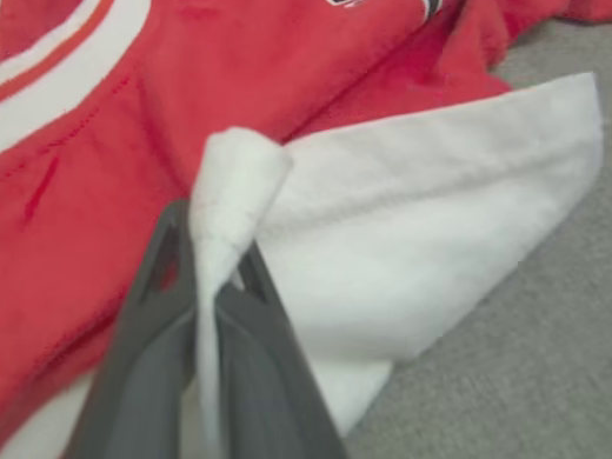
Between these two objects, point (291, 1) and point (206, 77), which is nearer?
point (206, 77)

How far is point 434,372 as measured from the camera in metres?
0.132

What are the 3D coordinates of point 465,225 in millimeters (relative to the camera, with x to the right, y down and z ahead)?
(32, -1, 125)

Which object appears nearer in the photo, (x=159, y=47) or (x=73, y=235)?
(x=73, y=235)

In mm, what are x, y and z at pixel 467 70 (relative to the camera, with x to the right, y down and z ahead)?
(45, -45, 168)

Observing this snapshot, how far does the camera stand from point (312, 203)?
115 millimetres

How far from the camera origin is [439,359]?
0.439 feet

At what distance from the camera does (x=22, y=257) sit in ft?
0.354

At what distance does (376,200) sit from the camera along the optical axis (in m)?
0.119

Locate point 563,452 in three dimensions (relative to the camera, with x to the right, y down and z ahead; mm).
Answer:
(51, 45, 128)

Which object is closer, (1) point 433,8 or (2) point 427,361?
(2) point 427,361

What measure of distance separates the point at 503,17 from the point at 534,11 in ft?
0.051

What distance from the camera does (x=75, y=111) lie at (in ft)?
0.415

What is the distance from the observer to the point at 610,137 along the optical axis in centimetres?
18.8

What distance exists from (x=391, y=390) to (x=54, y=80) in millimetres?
102

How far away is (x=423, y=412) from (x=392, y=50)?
0.095 m

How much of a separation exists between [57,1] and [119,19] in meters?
0.023

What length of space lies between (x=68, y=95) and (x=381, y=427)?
10.0 centimetres

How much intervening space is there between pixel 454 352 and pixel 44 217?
0.093 meters

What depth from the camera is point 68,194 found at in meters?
0.118

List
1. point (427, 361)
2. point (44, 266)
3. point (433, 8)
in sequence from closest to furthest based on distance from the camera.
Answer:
point (44, 266) → point (427, 361) → point (433, 8)

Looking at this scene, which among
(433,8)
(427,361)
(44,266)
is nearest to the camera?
(44,266)

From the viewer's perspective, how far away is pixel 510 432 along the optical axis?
0.420 feet
